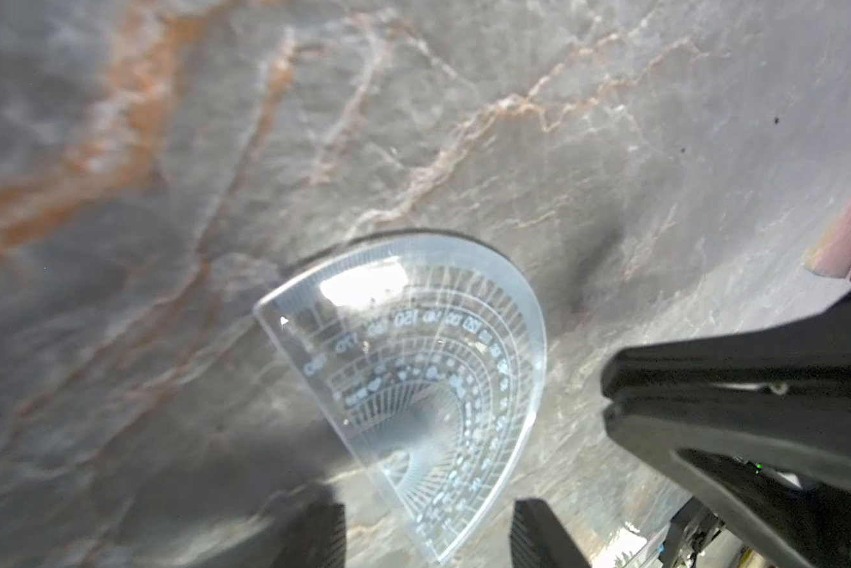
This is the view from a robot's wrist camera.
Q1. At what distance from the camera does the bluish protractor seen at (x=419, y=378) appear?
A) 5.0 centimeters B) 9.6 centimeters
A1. B) 9.6 centimeters

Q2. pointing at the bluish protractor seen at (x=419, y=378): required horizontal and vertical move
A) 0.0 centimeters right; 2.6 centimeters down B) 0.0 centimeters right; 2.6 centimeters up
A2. B) 0.0 centimeters right; 2.6 centimeters up

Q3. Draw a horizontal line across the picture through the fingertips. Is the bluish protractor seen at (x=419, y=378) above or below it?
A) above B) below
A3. A) above

